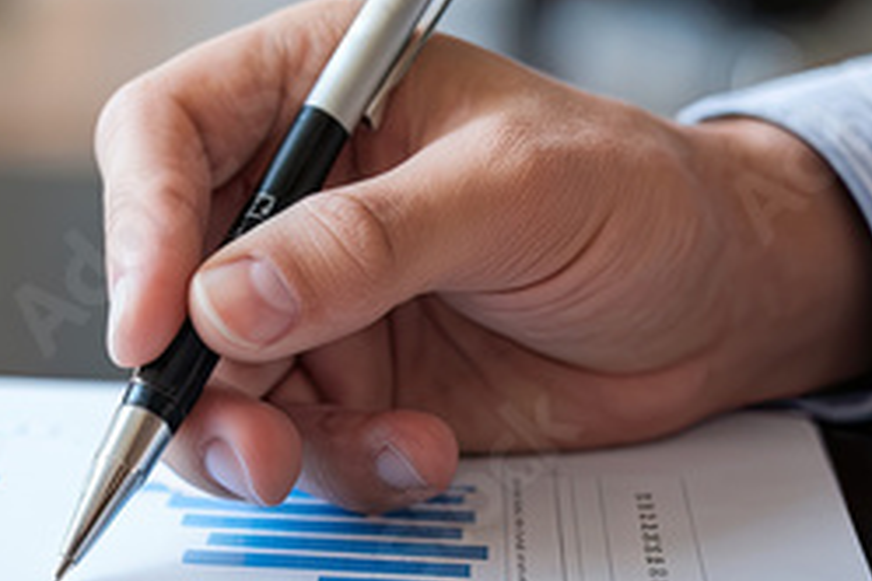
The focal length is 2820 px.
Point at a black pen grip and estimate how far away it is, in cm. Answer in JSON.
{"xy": [267, 201], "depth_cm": 45.6}
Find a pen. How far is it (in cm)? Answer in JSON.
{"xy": [285, 183], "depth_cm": 45.9}
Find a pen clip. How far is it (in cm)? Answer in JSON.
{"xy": [421, 33], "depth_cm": 47.7}
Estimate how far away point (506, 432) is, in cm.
47.2
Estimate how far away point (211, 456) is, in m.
0.439
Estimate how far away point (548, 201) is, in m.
0.454
